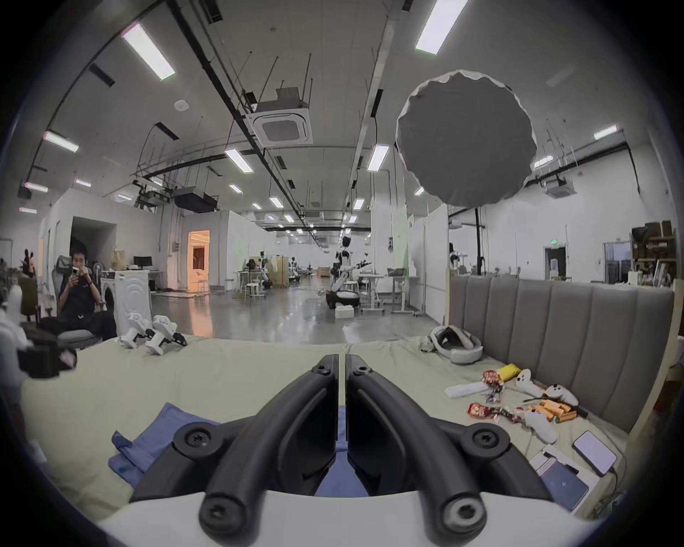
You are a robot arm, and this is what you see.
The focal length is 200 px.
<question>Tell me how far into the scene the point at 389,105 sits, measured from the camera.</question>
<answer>376.7 centimeters</answer>
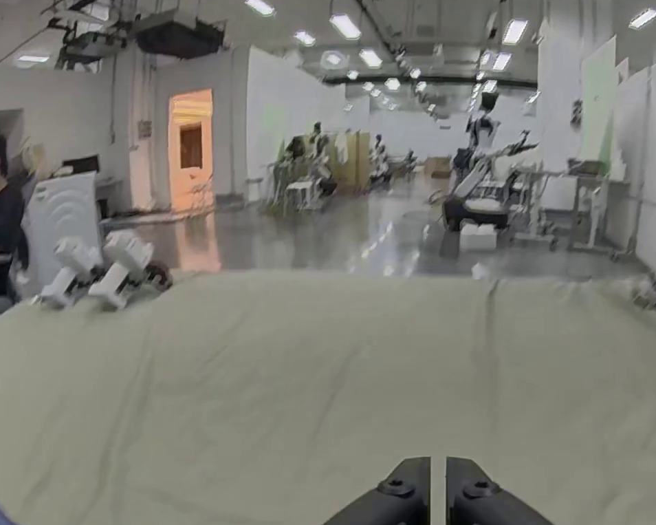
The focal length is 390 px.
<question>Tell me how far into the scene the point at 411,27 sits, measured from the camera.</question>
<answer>683.5 centimeters</answer>
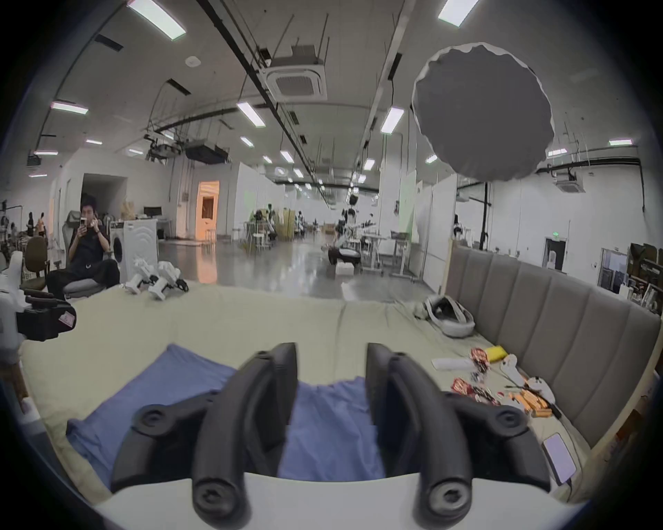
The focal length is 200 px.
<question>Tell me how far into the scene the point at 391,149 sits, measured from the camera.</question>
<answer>540.0 centimeters</answer>
